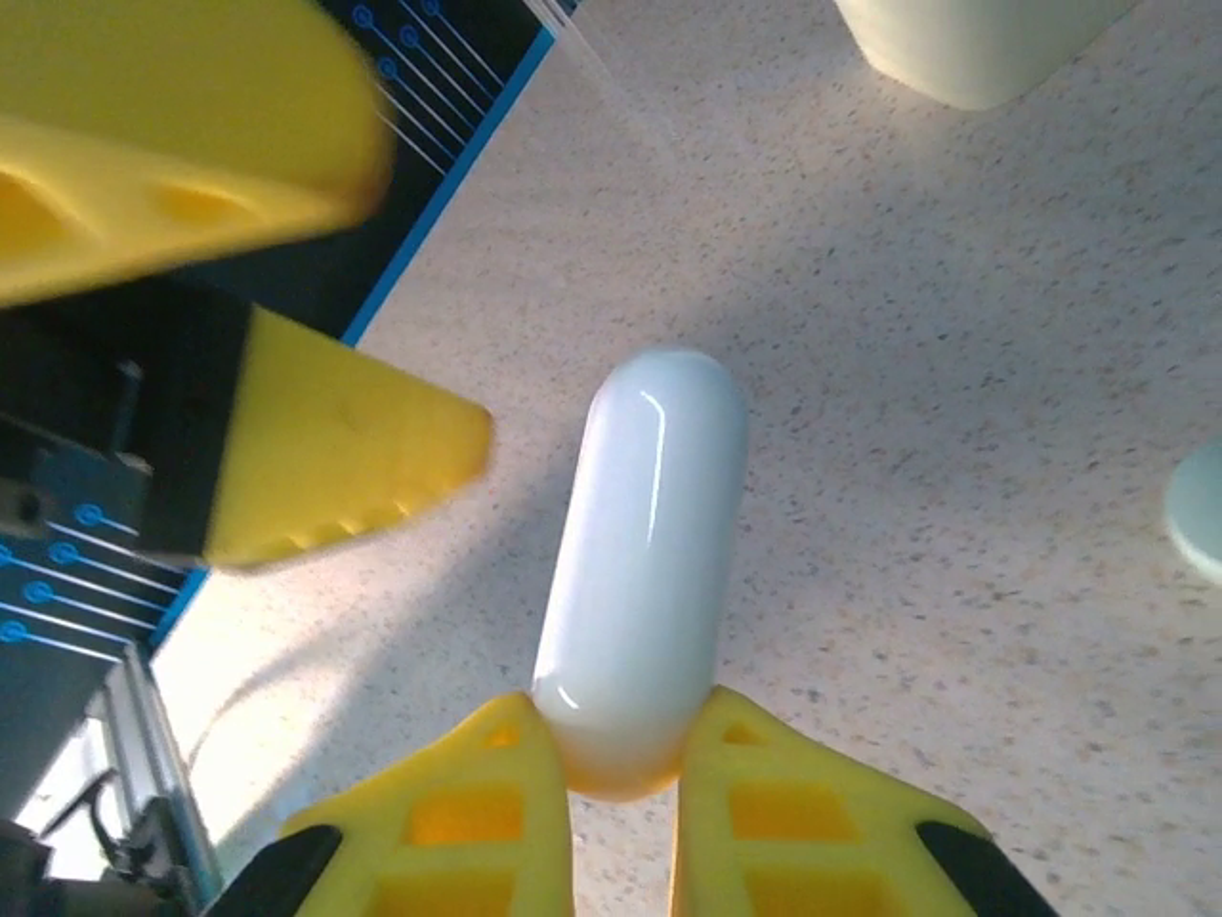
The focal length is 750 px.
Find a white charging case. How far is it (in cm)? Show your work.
Pixel: (646, 516)
Edge pixels: (558, 555), (725, 588)
Apparent span = sqrt((725 - 558)^2 + (588 - 555)^2) = 170 px
Actual span ≈ 2.0 cm
Distance from the camera = focal length * actual span / apparent span = 750 * 2.0 / 170 = 8.8 cm
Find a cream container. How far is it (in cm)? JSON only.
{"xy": [974, 39], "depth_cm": 30.0}
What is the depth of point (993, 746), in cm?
21.2
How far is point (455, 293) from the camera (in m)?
0.575
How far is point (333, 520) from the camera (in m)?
0.151
